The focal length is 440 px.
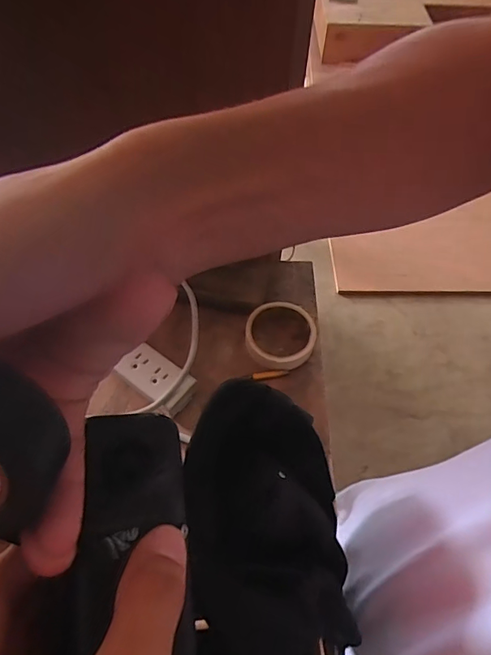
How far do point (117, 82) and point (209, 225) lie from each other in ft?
1.725

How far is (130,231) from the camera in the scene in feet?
0.492

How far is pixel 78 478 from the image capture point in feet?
0.526

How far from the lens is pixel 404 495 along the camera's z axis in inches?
13.74

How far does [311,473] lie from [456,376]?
1376mm

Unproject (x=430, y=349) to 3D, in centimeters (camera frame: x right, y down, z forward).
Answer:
(66.3, 7.8, 158.8)

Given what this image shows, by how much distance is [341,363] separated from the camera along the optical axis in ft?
5.009

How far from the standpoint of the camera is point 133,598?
0.148 m

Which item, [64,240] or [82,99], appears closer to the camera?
[64,240]

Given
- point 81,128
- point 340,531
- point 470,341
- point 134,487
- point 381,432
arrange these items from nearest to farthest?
point 134,487 → point 340,531 → point 81,128 → point 381,432 → point 470,341

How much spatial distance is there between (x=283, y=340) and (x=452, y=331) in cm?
125.8

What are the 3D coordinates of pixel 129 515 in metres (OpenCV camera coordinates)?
(-0.046, 0.075, 0.176)

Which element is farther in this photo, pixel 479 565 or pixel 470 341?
pixel 470 341

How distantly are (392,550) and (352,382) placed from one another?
119.8 centimetres

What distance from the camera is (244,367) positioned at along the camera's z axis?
57.6 cm

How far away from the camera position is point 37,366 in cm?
16.2

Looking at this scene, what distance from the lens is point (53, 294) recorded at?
0.460ft

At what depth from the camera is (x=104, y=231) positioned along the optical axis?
146 mm

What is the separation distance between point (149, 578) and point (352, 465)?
1.285 metres

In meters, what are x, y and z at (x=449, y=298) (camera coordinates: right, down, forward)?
(0.781, -0.112, 1.695)

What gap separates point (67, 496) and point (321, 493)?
0.779 feet

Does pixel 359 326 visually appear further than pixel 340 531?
Yes

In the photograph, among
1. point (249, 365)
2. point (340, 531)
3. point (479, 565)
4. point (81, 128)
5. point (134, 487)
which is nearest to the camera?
point (134, 487)
